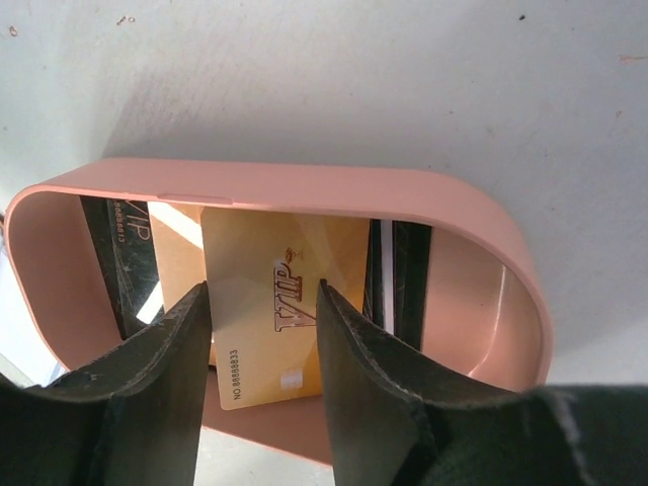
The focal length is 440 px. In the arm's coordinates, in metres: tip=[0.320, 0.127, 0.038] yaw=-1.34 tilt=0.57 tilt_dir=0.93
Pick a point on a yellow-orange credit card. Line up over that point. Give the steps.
Yellow-orange credit card: pixel (272, 250)
Going straight down, the gripper lands at: (264, 292)
Gap right in the image ≈ 0.003 m
Gap up in the image ≈ 0.016 m
Image right, in the arm's axes = (cos(yaw), sin(yaw)) = (cos(-1.34), sin(-1.34)) = (0.229, -0.973)
Image up, in the arm's axes = (-sin(yaw), cos(yaw)) = (0.973, 0.229)
Move = gap right × image right + gap up × image up = 0.003 × (0.229, -0.973) + 0.016 × (0.973, 0.229) = (0.016, 0.001) m
Target = tip + move = (0.320, 0.127) + (0.016, 0.001) = (0.336, 0.128) m
Distance to move = √(0.016² + 0.001²) = 0.016 m
Lined up before the move (within 0.02 m)? 0.016 < 0.02, so yes
